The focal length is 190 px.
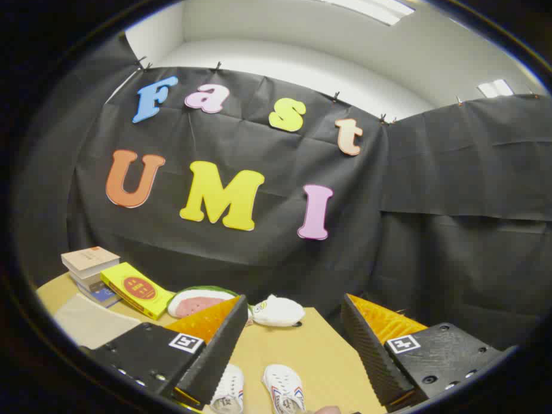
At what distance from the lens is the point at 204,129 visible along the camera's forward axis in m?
0.891

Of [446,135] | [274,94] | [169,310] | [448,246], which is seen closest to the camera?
[169,310]

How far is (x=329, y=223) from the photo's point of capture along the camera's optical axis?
3.190ft

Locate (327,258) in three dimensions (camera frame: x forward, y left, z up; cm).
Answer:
(94.9, -26.2, -30.9)

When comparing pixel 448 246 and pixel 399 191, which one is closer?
pixel 448 246

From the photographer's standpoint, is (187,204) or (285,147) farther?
(285,147)

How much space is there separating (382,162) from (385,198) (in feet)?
0.896

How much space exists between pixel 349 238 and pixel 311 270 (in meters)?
0.290

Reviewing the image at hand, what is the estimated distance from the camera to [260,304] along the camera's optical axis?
60.4 centimetres

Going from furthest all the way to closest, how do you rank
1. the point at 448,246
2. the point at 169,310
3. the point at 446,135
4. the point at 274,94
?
the point at 274,94 > the point at 446,135 > the point at 448,246 > the point at 169,310

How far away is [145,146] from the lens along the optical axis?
821 mm

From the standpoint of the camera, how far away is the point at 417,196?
824 millimetres

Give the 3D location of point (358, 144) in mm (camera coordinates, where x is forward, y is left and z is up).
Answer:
(1077, -508, 458)

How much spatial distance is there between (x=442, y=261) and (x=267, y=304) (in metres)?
0.781

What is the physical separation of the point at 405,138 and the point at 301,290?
123.5cm

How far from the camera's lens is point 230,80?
0.921 m

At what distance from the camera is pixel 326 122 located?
3.434ft

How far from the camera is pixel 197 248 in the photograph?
82.4 cm

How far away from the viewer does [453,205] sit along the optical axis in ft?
1.985

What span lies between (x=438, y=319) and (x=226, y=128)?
59.86 inches

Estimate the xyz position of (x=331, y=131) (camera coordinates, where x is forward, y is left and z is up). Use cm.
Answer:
(104.2, -31.7, 52.9)

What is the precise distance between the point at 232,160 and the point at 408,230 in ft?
3.263
